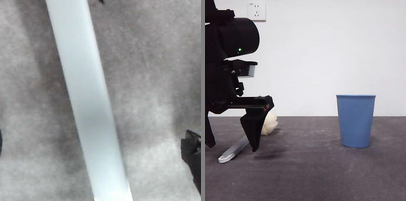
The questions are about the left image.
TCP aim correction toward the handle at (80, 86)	0.3 in left and 1.0 in up
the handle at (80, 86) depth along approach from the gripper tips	0.3 in
